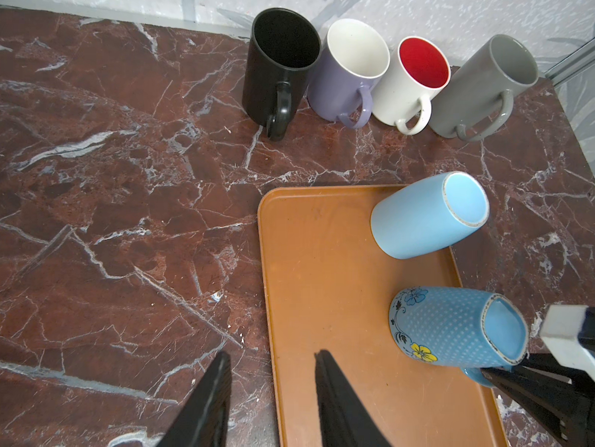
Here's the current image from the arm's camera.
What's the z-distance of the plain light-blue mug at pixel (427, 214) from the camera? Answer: Roughly 27.9cm.
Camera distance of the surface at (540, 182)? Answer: Roughly 49.8cm.
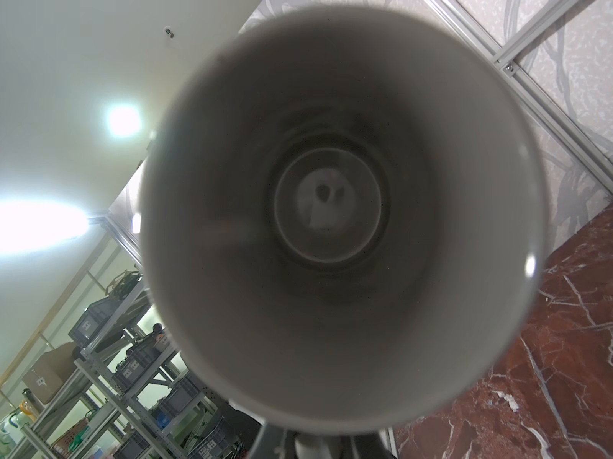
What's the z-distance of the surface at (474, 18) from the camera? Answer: Roughly 58.7cm.
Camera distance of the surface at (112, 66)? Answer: Roughly 176.6cm.
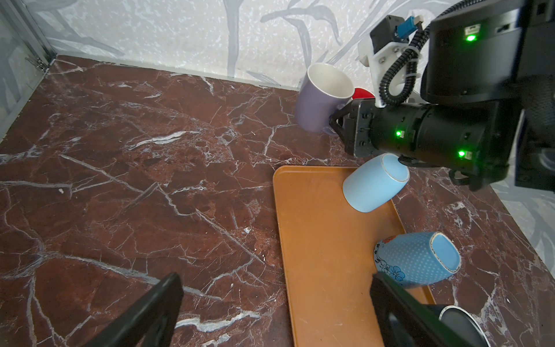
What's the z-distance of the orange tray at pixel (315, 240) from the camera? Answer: Roughly 35.1cm.
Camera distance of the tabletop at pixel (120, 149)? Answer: Roughly 34.1cm.
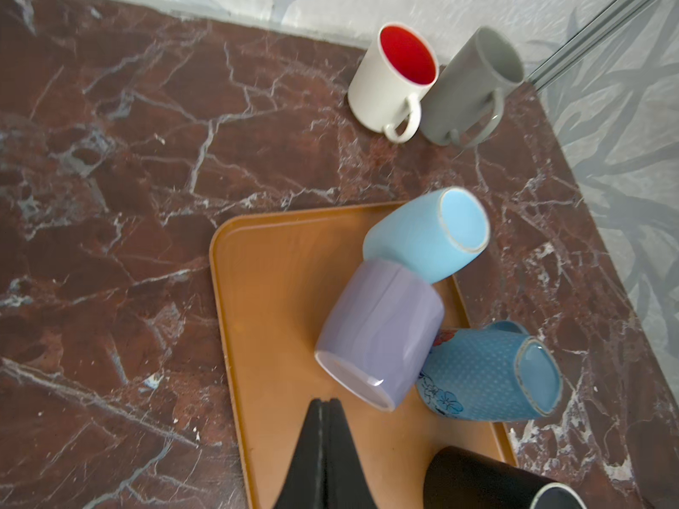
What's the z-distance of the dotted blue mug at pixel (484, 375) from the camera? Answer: Roughly 23.6cm.
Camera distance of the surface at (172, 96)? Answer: Roughly 28.3cm.
